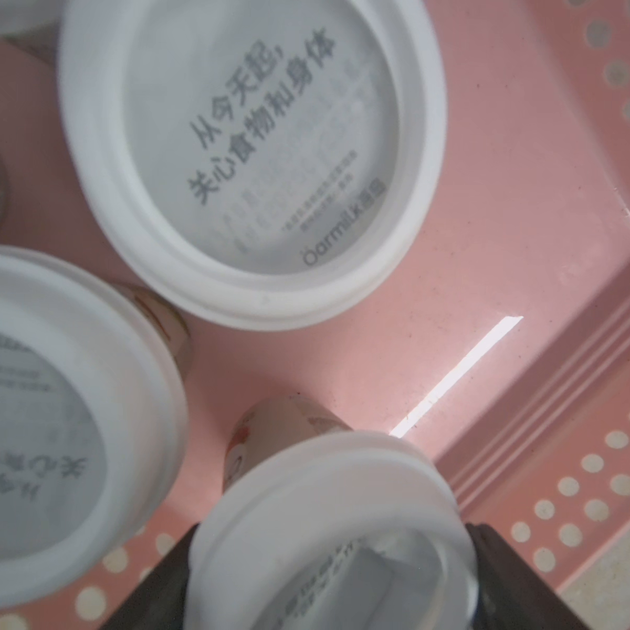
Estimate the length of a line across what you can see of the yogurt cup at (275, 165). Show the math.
True size ≈ 5.9 cm
Opposite edges: (76, 165), (440, 165)
Apparent size = 440 - 76 = 364 px
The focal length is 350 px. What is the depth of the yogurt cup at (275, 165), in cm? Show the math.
Depth = focal length * true size / apparent size = 350 * 5.9 / 364 = 5.7 cm
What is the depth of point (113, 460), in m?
0.07
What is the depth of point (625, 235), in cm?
15.6
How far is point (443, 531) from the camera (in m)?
0.07
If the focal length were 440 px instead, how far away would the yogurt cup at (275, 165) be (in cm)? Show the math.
Depth = focal length * true size / apparent size = 440 * 5.9 / 364 = 7.1 cm
